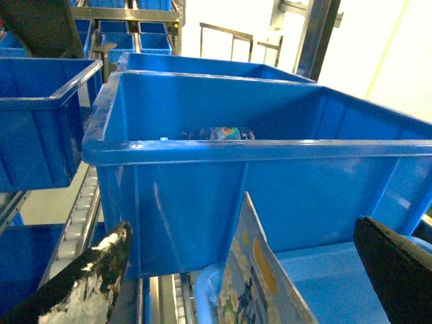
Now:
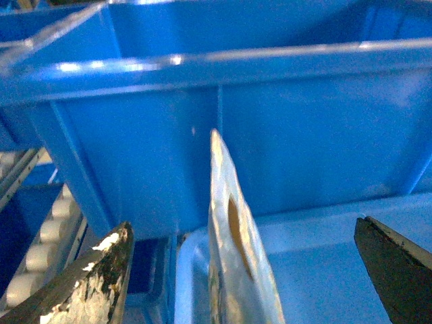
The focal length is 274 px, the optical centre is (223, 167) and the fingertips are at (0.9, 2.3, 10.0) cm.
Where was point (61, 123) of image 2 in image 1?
[136, 181]
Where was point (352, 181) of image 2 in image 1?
[322, 229]
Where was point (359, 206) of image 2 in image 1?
[325, 249]
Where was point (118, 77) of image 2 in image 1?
[184, 152]
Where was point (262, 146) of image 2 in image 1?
[269, 204]
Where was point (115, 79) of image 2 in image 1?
[182, 153]
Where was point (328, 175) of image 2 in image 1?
[308, 225]
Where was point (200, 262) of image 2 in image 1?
[211, 293]
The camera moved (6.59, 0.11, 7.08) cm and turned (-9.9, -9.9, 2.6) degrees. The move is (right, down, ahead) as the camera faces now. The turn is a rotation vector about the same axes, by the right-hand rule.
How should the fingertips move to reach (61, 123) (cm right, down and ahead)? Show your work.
In image 1: (136, 181)
Lens distortion: small
Corrected for the turn = (136, 181) rotated by (9.9, 9.9, -2.6) degrees = (185, 137)
Shift in x = 185 - 61 = 124 px
Pixels from centre = 185 - 223 = -38 px
Depth = (focal length · move right - pixels from centre · move ahead) / shift = (274 · 6.59 - (-38) · 7.08) / 124 = (1805.66 - (-269.04)) / 124 = 2074.7 / 124 = 16.7 cm
Right of the camera = (x - centre x) · depth / focal length = (61 - 223) · 16.7 / 274 = -9.9 cm
Down from the camera = (y - centre y) · depth / focal length = (123 - 167) · 16.7 / 274 = -2.7 cm
Offset = (right, down, depth) - fingertips = (-9.9, -2.7, 16.7) - (0.9, 2.3, 10.0) = (-10.8, -5.0, 6.7) cm
Between the fingers? no
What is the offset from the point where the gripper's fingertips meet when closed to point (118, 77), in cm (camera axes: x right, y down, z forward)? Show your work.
In image 1: (184, 152)
Lens distortion: small
Corrected for the turn = (184, 152) rotated by (9.9, 9.9, -2.6) degrees = (230, 105)
Shift in x = 230 - 118 = 112 px
Pixels from centre = 230 - 223 = 7 px
Depth = (focal length · move right - pixels from centre · move ahead) / shift = (274 · 6.59 - 7 · 7.08) / 112 = (1805.66 - 49.56) / 112 = 1756.1 / 112 = 15.7 cm
Right of the camera = (x - centre x) · depth / focal length = (118 - 223) · 15.7 / 274 = -6.0 cm
Down from the camera = (y - centre y) · depth / focal length = (77 - 167) · 15.7 / 274 = -5.2 cm
Offset = (right, down, depth) - fingertips = (-6.0, -5.2, 15.7) - (0.9, 2.3, 10.0) = (-6.9, -7.5, 5.7) cm
Between the fingers? no
